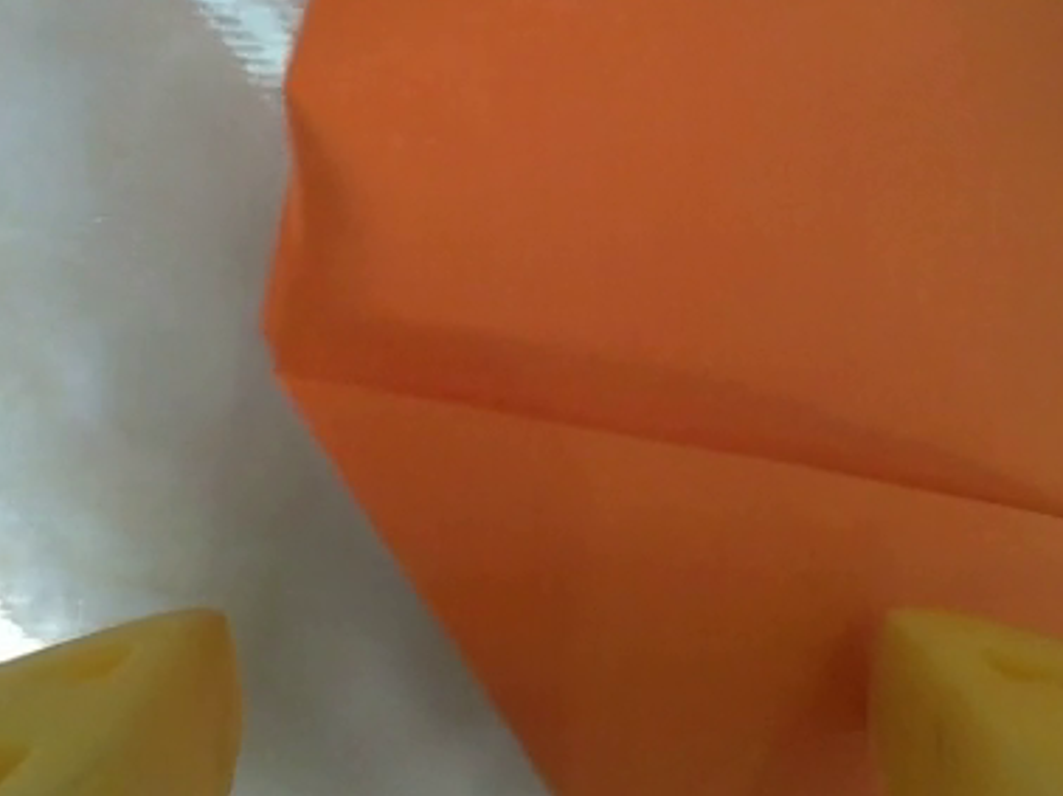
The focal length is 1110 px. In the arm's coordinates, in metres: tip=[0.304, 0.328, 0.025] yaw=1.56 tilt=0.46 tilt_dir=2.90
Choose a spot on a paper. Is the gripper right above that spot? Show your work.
Paper: at (805, 63)
Going straight down, the gripper lands at: (543, 611)
Error right in the picture ~ 0.026 m
Error up in the picture ~ 0.053 m
Picture right, in the arm's axes = (cos(yaw), sin(yaw)) = (cos(1.56), sin(1.56)) = (0.011, 1.000)
Picture up, in the arm's axes = (-sin(yaw), cos(yaw)) = (-1.000, 0.011)
Move = error right * picture right + error up * picture up = 0.026 * (0.011, 1.000) + 0.053 * (-1.000, 0.011) = (-0.053, 0.027) m
New position = tip + move = (0.304, 0.328) + (-0.053, 0.027) = (0.251, 0.355) m
Length of the move = sqrt((-0.053)**2 + 0.027**2) = 0.059 m
Lined up (within 0.02 m)? 0.059 >= 0.02, so no
